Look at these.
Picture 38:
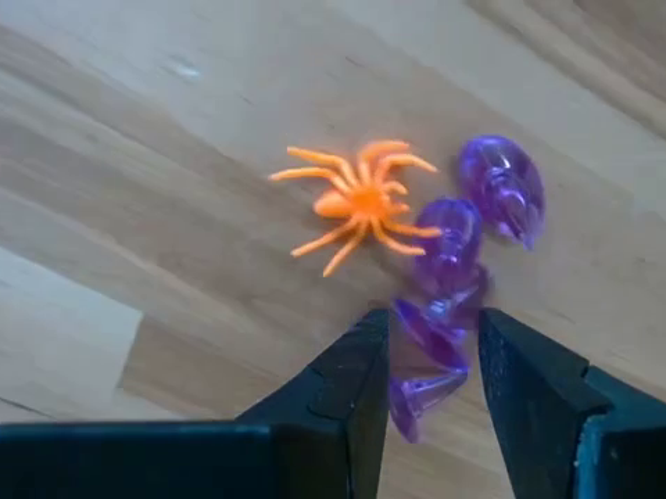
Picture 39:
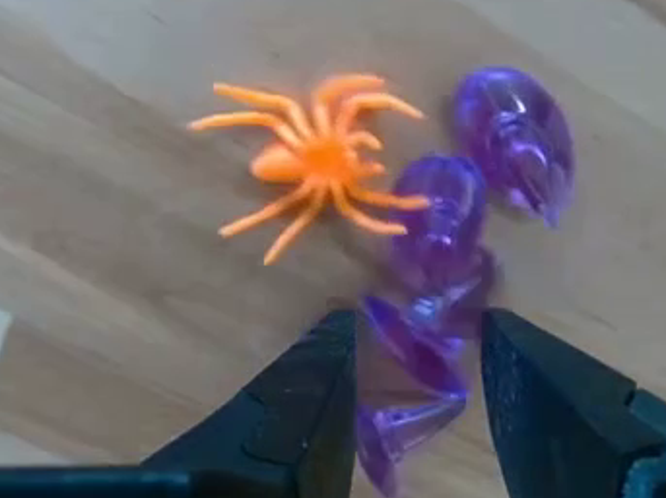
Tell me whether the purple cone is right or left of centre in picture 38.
right
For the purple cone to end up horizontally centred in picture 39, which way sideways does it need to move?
left
